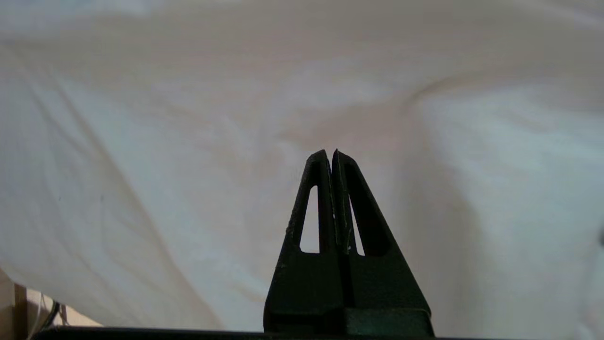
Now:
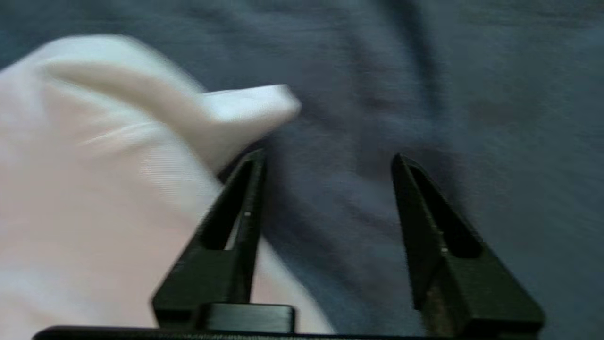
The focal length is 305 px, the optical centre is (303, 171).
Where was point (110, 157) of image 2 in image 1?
out of view
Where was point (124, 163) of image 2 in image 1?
out of view
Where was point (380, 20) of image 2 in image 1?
out of view
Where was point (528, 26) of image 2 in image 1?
out of view
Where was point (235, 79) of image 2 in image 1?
out of view
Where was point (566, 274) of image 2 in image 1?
out of view
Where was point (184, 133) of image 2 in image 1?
out of view
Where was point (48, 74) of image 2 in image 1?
out of view
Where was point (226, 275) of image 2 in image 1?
on the gripper
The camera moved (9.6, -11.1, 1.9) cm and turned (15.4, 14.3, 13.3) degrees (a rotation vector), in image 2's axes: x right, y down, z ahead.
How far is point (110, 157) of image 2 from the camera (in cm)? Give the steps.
In image 1: out of view, so can't triangulate
Depth ≈ 13.7 cm
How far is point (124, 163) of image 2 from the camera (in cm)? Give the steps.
In image 1: out of view, so can't triangulate
Depth ≈ 13.6 cm
